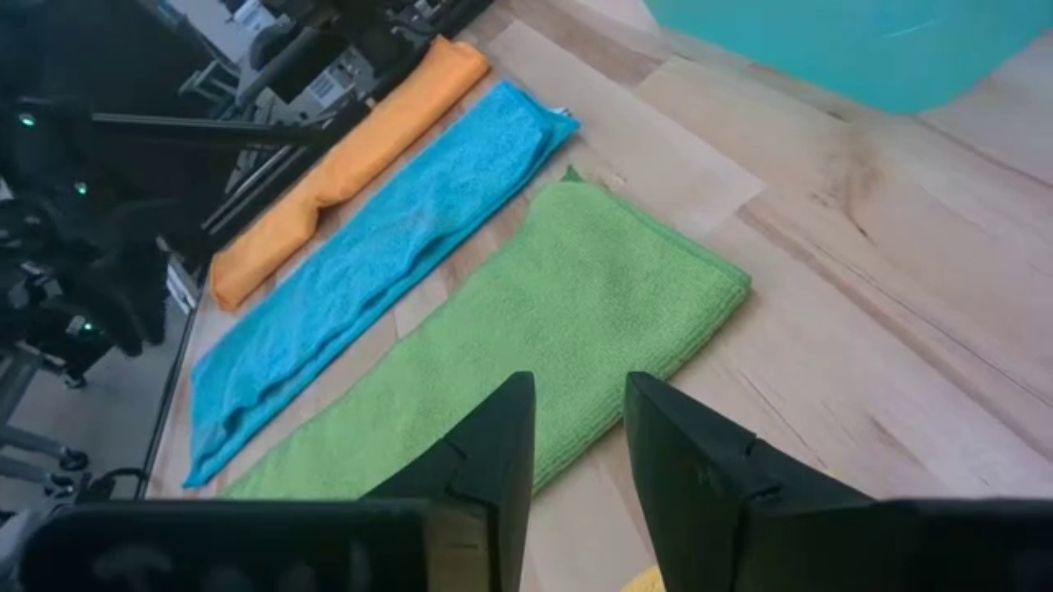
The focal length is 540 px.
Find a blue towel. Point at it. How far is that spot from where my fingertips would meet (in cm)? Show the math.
Where the fingertips would meet: at (581, 388), depth ~ 10.9 cm
Blue towel: at (473, 170), depth ~ 41.6 cm
Forward = object depth - fingertip depth = 41.6 - 10.9 = 30.7 cm
Right of the fingertips ~ -5.4 cm
Down from the fingertips ~ -11.8 cm
Distance = sqrt(forward**2 + right**2 + down**2) = sqrt(30.7**2 + (-5.4)**2 + (-11.8)**2) = 33.3 cm
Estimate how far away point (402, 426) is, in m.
0.29
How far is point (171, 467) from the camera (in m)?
0.43
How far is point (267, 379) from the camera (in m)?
0.41
